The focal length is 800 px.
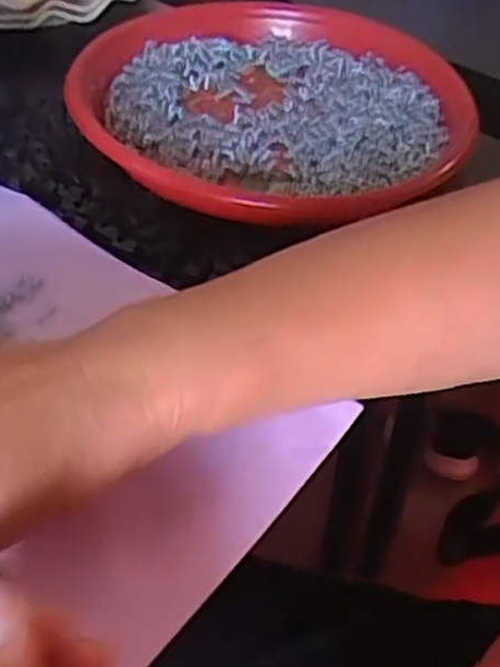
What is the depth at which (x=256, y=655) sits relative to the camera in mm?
480

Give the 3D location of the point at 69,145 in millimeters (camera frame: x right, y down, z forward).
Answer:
(-104, -108, 468)

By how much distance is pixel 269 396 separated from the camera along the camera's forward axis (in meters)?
0.293

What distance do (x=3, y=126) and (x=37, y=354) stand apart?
0.265 meters

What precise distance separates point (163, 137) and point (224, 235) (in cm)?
8.3

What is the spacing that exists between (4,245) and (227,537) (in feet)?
0.636

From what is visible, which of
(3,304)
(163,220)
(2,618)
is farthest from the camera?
(163,220)

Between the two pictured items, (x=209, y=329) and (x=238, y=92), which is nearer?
(x=209, y=329)

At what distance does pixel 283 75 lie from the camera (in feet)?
1.772

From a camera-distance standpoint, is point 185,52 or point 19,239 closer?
point 19,239

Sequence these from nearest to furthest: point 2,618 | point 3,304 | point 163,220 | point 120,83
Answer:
point 2,618 < point 3,304 < point 163,220 < point 120,83

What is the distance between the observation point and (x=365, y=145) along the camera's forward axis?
18.46 inches

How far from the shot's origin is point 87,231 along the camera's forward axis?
0.419 m

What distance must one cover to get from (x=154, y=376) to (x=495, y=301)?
0.138 metres

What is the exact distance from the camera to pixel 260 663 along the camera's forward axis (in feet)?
1.571

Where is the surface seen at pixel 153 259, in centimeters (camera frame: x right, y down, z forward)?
(-4.9, -3.7, 40.8)

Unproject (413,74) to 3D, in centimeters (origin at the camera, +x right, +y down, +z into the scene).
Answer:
(10.6, -16.8, 51.9)

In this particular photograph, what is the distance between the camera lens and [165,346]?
10.98 inches

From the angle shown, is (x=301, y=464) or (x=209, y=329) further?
(x=301, y=464)

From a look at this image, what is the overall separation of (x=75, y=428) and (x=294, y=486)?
0.336ft

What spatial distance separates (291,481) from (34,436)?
11.3cm

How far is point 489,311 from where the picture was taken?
31.4 centimetres

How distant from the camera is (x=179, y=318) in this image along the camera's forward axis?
28.6cm
